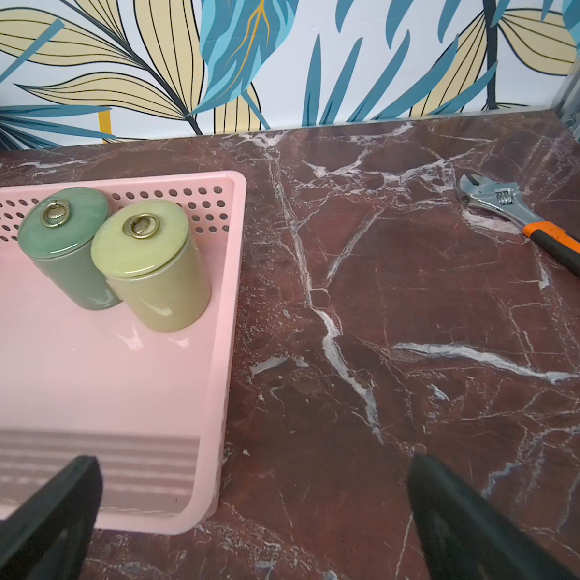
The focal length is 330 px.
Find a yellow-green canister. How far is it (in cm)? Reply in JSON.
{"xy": [146, 254], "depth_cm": 24.1}
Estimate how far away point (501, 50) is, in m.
0.422
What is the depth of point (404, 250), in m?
0.331
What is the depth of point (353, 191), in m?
0.389
